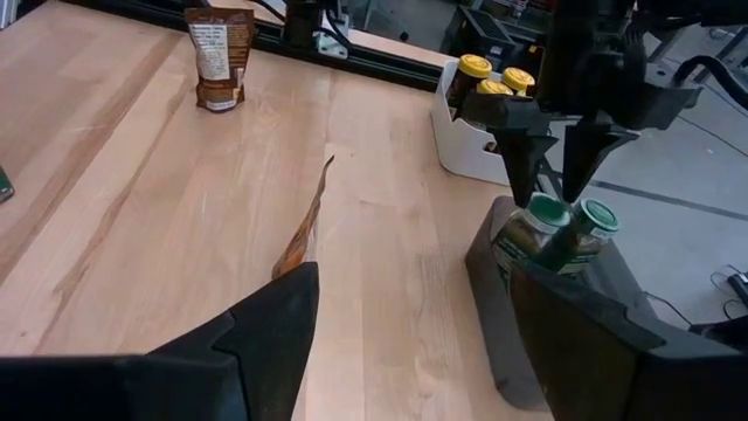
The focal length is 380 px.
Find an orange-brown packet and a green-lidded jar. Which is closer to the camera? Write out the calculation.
Orange-brown packet: pixel (222, 27), depth ≈ 42.4 cm
Green-lidded jar: pixel (535, 221), depth ≈ 34.1 cm
Depths: 34.1 < 42.4
Answer: green-lidded jar
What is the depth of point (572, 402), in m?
0.077
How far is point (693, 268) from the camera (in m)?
2.073
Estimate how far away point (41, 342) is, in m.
0.264
